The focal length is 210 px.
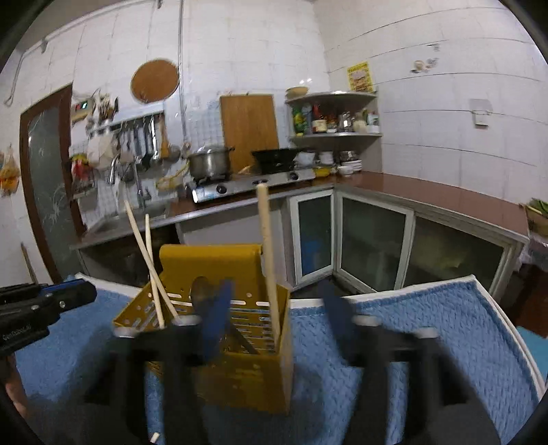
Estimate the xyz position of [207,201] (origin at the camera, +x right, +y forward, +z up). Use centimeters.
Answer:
(-34.3, 104.2, 12.3)

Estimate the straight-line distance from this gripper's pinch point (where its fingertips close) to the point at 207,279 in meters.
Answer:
0.084

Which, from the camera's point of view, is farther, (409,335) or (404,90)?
(404,90)

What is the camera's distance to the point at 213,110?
4.328 feet

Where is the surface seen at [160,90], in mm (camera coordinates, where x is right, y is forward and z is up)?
(-797, 1089, 935)

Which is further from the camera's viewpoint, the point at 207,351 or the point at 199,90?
the point at 199,90

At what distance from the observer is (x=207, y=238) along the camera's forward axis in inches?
40.83

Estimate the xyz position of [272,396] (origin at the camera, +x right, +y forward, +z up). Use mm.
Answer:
(-2, 130, -140)

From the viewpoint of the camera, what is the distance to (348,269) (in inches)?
51.77

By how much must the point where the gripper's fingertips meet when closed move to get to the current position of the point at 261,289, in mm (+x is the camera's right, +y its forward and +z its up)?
(-13, 52, -20)

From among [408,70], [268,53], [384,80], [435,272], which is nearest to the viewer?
[435,272]

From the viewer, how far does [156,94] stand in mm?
1087

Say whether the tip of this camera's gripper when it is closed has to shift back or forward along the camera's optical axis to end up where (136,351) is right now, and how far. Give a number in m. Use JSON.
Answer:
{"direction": "back", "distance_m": 0.074}

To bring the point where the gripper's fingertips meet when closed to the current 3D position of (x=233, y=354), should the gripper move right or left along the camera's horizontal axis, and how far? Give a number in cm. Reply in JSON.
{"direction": "left", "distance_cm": 2.7}

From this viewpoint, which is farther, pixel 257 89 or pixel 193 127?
pixel 257 89

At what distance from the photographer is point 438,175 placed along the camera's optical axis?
1041 mm

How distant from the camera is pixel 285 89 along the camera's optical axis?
1497mm

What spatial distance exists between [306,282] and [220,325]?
1332 millimetres

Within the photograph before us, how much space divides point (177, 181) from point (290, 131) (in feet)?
3.226

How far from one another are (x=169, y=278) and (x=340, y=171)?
1.477m

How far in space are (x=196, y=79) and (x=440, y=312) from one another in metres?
1.741

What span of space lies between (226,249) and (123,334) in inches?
4.85

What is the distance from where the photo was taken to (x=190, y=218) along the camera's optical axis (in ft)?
3.121

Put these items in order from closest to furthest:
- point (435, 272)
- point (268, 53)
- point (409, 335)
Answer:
1. point (409, 335)
2. point (435, 272)
3. point (268, 53)

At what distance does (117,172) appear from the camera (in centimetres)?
110.7

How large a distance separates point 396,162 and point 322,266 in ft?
3.120

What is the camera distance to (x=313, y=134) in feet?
4.801
